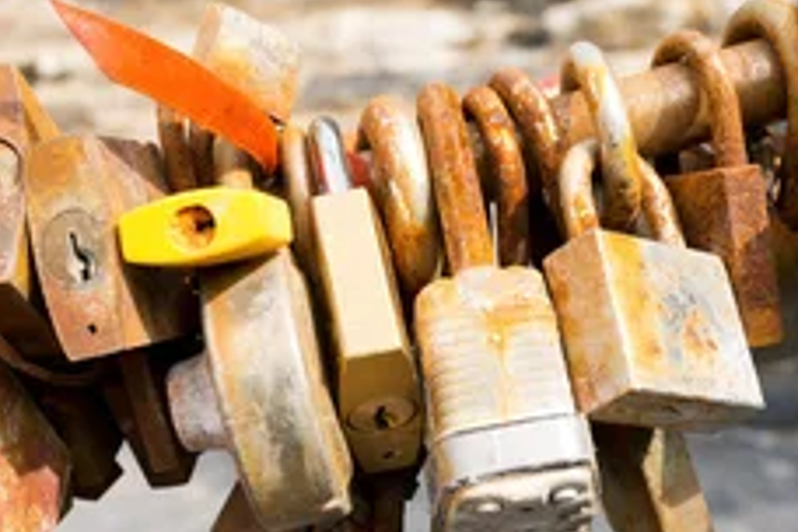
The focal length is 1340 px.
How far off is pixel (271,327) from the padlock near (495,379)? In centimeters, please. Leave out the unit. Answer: 3.8
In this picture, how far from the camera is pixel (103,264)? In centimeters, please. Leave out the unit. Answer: 22.2
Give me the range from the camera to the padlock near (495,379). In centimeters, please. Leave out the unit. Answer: 21.9
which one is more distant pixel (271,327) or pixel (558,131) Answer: pixel (558,131)
